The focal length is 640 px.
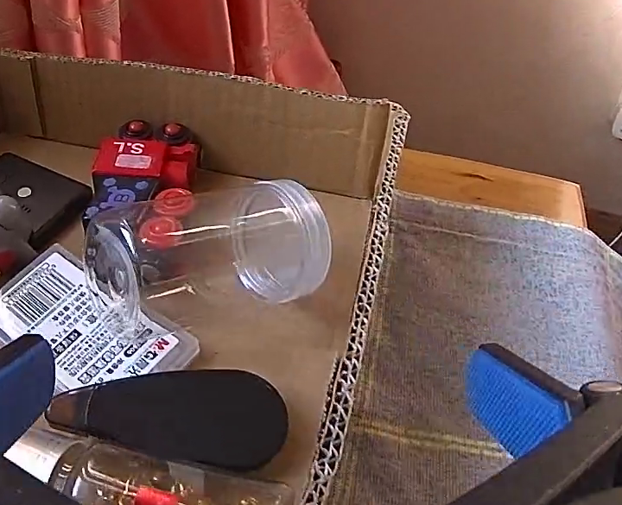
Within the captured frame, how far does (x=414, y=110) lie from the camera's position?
3.622 ft

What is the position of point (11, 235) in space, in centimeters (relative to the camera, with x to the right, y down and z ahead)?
(-13.7, -0.6, 27.3)

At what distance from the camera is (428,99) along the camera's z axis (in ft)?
3.56

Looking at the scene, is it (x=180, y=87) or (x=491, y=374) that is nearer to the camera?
(x=491, y=374)

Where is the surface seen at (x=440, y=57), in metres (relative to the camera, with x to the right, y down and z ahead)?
(0.220, -0.323, 1.030)

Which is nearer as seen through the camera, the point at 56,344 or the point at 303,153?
the point at 56,344

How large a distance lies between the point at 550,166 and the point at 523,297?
2.914 ft

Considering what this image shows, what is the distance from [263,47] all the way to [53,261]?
0.56m

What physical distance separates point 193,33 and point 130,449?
0.59 meters

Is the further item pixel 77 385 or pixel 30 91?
pixel 30 91

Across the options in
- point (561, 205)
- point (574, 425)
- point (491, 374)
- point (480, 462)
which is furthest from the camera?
point (561, 205)

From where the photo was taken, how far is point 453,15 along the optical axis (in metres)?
0.98

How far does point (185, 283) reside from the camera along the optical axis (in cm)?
29.6

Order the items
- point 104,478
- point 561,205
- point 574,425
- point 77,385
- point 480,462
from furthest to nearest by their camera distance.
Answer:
point 561,205
point 480,462
point 77,385
point 104,478
point 574,425

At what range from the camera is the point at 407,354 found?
0.30m

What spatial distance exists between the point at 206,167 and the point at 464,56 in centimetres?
78.5

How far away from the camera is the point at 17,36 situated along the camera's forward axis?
504 millimetres

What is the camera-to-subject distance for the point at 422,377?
0.949ft

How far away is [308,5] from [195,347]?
0.87m

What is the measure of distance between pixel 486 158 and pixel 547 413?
1.10 m

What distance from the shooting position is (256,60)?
30.25 inches

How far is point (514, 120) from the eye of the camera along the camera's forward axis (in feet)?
3.57

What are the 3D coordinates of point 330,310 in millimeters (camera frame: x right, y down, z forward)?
(9, 27, 296)
